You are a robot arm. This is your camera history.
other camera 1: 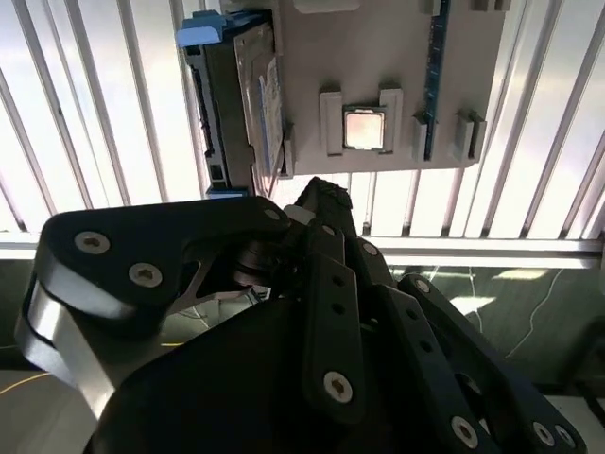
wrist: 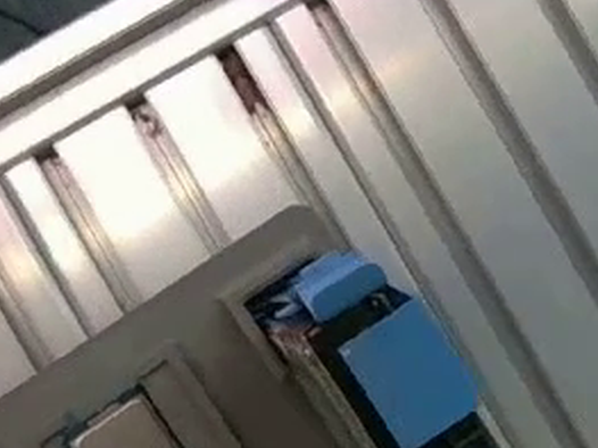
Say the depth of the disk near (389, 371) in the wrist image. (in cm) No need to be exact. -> about 19 cm
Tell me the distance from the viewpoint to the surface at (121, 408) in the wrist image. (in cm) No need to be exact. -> about 32 cm
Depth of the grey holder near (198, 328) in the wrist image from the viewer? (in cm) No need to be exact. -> about 33 cm
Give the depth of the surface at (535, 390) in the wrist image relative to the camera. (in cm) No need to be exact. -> about 35 cm
